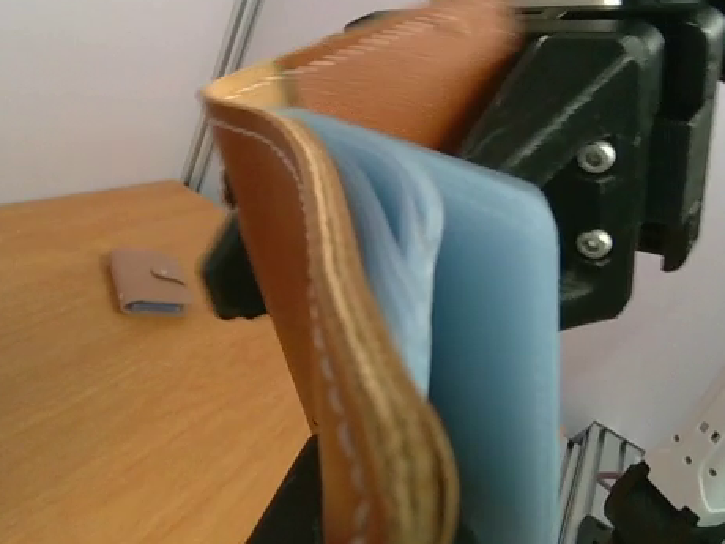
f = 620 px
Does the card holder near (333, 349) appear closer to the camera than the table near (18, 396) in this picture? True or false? true
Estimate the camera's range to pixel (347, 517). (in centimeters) around 6.5cm
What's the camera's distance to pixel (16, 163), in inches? around 28.9in
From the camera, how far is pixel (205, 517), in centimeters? around 48.4cm
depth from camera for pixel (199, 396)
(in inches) around 23.5in
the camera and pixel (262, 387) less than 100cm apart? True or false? true
